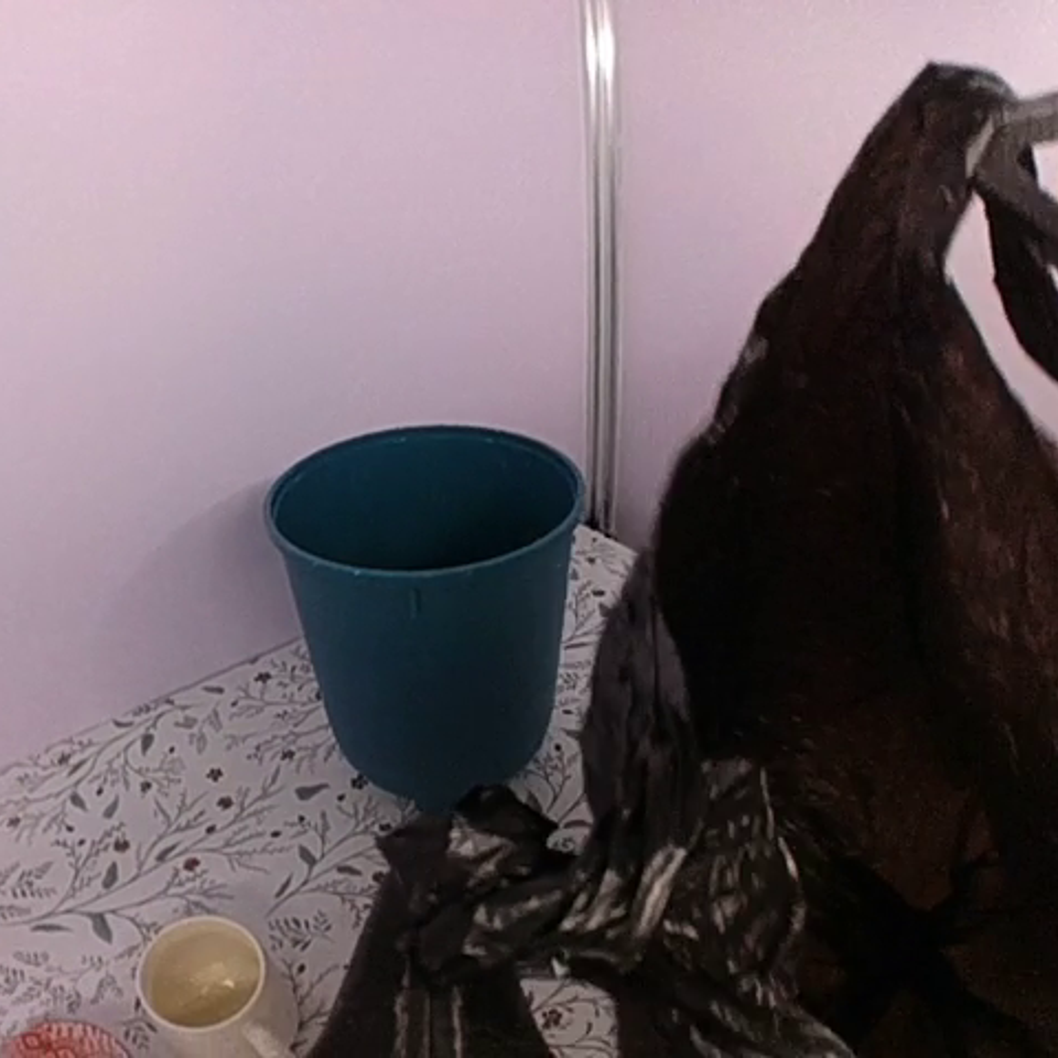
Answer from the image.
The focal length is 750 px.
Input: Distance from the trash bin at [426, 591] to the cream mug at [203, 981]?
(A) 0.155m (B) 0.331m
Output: B
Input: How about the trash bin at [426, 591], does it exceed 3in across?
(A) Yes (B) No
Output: A
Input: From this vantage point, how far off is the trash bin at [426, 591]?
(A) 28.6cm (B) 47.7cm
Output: B
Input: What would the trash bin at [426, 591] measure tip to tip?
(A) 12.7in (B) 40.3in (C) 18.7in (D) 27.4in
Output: A
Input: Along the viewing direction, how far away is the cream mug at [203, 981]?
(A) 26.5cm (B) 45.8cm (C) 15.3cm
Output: B
